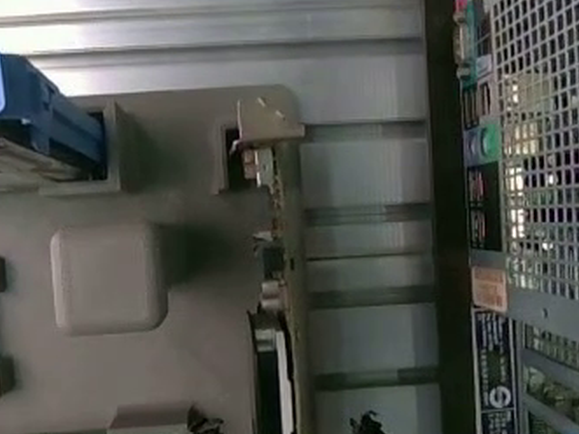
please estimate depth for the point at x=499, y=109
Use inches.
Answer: roughly 11.0 in
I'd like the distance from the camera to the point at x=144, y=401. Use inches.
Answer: roughly 12.5 in
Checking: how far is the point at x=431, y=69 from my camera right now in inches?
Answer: roughly 12.4 in
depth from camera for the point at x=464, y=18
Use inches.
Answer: roughly 12.1 in
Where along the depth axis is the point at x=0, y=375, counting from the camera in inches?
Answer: roughly 11.8 in
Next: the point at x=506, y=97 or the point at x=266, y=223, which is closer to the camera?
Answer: the point at x=506, y=97
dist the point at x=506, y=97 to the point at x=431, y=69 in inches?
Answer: roughly 2.1 in
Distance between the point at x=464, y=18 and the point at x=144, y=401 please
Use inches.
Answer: roughly 8.9 in
